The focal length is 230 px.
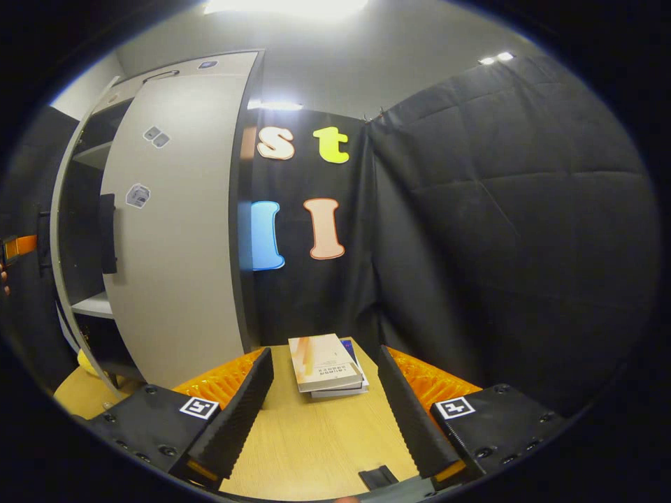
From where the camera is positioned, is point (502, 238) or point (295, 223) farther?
point (295, 223)

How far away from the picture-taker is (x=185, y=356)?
32.4cm

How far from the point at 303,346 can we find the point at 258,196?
0.695 meters

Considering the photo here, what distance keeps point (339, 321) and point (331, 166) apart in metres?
0.895

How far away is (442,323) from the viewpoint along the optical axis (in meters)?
0.780

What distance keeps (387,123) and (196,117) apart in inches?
40.62

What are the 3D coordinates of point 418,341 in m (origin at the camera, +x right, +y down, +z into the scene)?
(0.377, 0.456, 0.874)

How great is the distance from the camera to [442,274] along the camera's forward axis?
798mm

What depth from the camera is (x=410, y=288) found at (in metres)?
0.938

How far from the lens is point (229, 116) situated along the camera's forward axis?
32.2 cm

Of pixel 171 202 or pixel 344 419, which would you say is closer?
pixel 171 202

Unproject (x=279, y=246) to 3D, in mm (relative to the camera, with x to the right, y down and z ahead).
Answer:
(-235, -22, 909)

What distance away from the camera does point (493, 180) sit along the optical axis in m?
0.561

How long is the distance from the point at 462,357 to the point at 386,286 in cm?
53.2

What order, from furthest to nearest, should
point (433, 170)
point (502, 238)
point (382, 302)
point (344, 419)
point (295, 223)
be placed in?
point (382, 302) → point (295, 223) → point (433, 170) → point (502, 238) → point (344, 419)

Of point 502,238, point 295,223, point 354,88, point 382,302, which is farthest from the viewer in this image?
point 354,88

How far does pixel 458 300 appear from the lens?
2.386ft

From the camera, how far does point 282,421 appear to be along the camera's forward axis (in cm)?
39.7

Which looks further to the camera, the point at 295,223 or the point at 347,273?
the point at 347,273

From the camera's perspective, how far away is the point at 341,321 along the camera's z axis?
106.2cm

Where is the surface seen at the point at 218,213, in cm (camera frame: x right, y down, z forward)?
(-20.0, -7.6, 34.0)

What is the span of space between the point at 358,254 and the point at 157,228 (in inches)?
36.50

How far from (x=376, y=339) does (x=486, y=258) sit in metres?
0.756
